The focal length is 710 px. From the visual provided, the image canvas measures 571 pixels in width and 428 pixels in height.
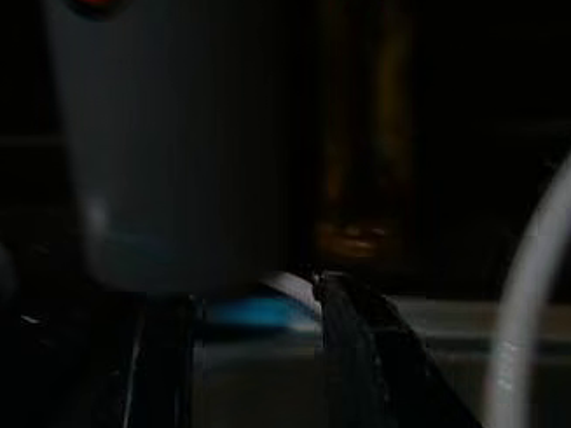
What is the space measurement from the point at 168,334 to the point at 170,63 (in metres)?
0.23

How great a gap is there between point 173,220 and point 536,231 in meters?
0.17

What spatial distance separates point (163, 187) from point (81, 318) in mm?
72

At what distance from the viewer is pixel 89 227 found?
33.9 cm

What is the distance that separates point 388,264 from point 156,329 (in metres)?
0.29

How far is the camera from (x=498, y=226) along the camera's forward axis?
40.4cm

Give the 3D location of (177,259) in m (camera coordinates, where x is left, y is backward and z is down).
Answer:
(0.053, -0.327, 0.021)

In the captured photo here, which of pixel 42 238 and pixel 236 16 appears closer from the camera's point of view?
pixel 236 16

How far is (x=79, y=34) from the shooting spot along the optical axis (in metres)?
0.30

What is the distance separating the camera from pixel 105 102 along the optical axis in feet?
1.00

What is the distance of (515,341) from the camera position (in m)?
0.21

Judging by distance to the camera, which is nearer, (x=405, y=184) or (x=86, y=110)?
(x=86, y=110)

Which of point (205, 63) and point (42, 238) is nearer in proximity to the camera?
point (205, 63)

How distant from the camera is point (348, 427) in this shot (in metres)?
0.09

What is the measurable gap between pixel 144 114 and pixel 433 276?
163 millimetres

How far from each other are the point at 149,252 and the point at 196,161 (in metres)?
0.05

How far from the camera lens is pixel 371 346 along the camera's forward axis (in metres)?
0.09

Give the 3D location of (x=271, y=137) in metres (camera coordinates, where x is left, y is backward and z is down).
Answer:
(0.008, -0.334, -0.038)

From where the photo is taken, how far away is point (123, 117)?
0.31 metres

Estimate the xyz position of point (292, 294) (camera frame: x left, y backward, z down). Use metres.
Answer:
(-0.002, -0.343, 0.038)

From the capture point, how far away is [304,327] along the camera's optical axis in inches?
13.13
